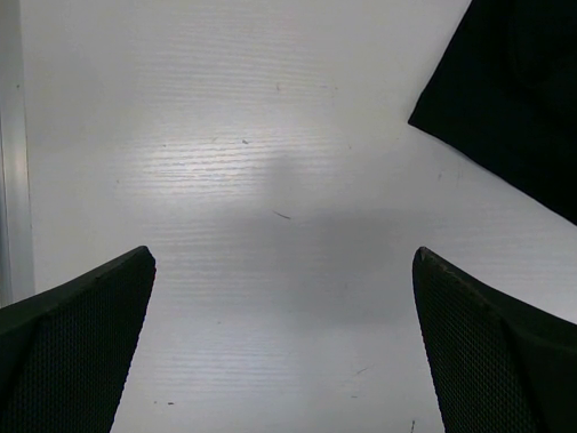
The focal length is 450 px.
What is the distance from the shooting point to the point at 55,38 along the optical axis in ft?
0.994

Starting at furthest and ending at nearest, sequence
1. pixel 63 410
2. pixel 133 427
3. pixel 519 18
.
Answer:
pixel 133 427 > pixel 519 18 > pixel 63 410

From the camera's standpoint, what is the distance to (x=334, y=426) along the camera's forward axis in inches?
13.10

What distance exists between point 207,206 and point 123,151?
69 mm

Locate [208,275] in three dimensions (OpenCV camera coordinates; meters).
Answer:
(-0.056, 0.042, 0.320)

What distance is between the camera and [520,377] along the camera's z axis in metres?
0.075

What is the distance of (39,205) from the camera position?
314 millimetres

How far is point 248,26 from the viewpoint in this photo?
305mm

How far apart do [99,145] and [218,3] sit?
0.417ft

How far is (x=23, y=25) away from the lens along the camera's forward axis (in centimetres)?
30.2

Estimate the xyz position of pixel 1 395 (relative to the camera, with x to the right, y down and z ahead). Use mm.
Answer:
(-47, 30, 75)

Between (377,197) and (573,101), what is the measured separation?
15.3cm

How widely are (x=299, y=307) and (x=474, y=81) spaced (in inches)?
7.92

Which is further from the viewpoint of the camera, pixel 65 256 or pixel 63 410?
pixel 65 256

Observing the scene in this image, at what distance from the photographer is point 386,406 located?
1.089 feet

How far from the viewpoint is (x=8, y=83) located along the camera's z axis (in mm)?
306

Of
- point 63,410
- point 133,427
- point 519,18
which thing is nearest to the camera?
point 63,410

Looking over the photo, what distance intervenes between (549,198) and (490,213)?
43mm

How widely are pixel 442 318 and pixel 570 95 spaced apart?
272mm

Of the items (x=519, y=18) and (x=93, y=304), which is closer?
(x=93, y=304)

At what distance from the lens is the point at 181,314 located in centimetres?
32.3

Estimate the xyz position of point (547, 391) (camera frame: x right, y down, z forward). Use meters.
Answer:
(0.039, 0.026, 0.067)

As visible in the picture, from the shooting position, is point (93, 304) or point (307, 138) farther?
point (307, 138)
